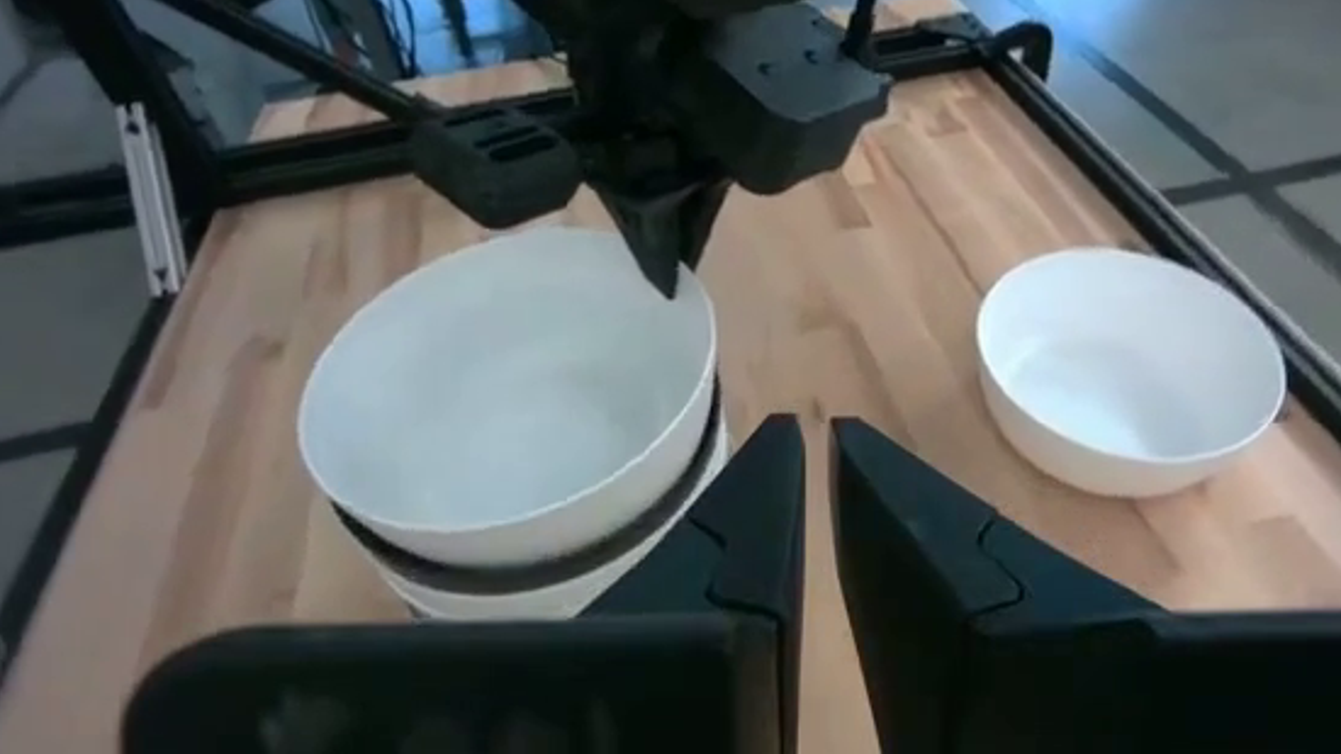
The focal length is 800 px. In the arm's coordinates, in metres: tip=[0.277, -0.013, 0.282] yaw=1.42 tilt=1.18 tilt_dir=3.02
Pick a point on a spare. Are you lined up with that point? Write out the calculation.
Spare: at (1130, 373)
Where the gripper would land if it went straight down: below the image
Error right in the image: about 0.202 m
Error up in the image: about 0.269 m
Image right, in the arm's axes = (cos(yaw), sin(yaw)) = (cos(1.42), sin(1.42)) = (0.150, 0.989)
Image up, in the arm's axes = (-sin(yaw), cos(yaw)) = (-0.989, 0.150)
Move = error right * image right + error up * image up = 0.202 * (0.150, 0.989) + 0.269 * (-0.989, 0.150) = (-0.236, 0.240) m
New position = tip + move = (0.277, -0.013) + (-0.236, 0.240) = (0.041, 0.227) m
Distance to move = sqrt((-0.236)^2 + 0.240^2) = 0.337 m
Lined up (within 0.02 m)? 0.337 >= 0.02, so no
